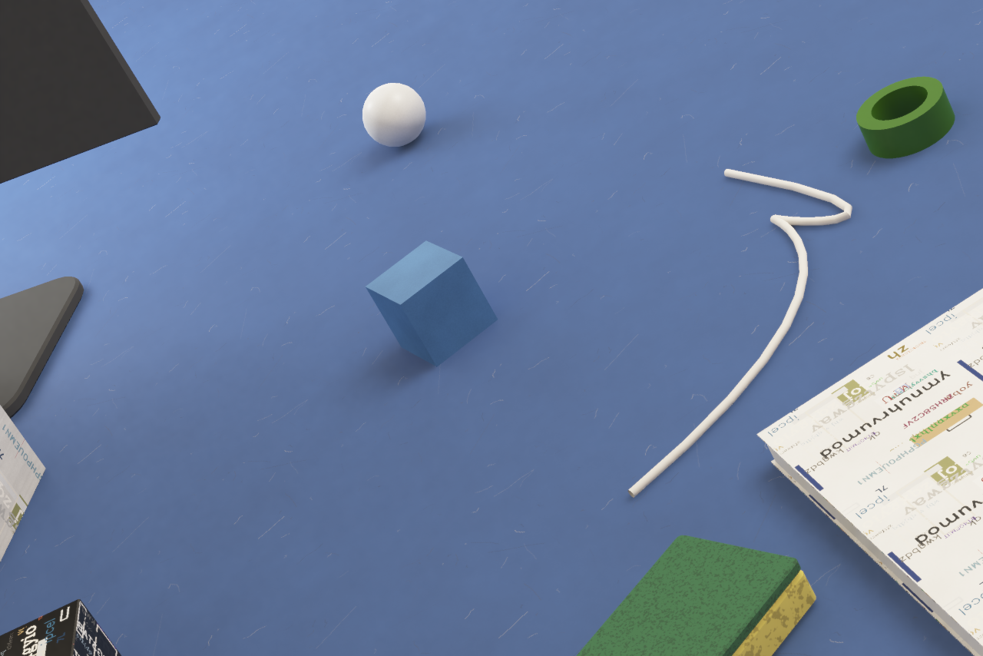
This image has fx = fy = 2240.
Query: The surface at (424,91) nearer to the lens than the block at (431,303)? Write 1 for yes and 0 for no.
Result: 0
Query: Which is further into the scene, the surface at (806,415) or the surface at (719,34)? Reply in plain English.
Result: Probably the surface at (719,34).
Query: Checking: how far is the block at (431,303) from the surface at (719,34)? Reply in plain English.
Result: About 0.31 metres.
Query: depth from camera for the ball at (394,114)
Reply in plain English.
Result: About 1.49 metres from the camera.
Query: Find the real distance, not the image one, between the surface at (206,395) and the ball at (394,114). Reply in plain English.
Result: approx 0.25 metres
